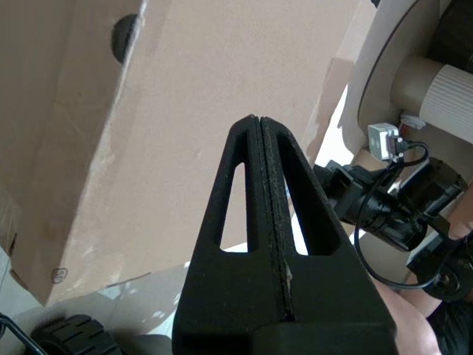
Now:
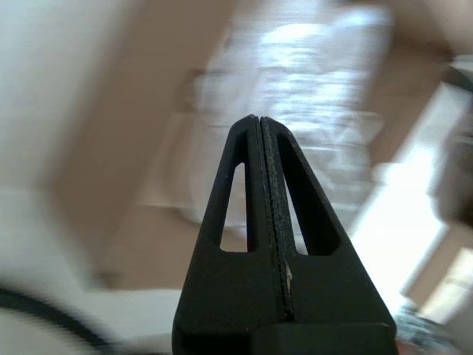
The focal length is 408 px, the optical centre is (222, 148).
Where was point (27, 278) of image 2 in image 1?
out of view
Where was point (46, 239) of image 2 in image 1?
out of view
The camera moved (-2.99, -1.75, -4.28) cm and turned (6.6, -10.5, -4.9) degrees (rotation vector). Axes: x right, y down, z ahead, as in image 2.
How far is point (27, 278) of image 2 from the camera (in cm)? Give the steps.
In image 1: out of view, so can't triangulate
Depth by eye: about 37.1 cm
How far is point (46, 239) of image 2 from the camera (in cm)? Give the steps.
In image 1: out of view, so can't triangulate
Depth by eye: about 36.2 cm
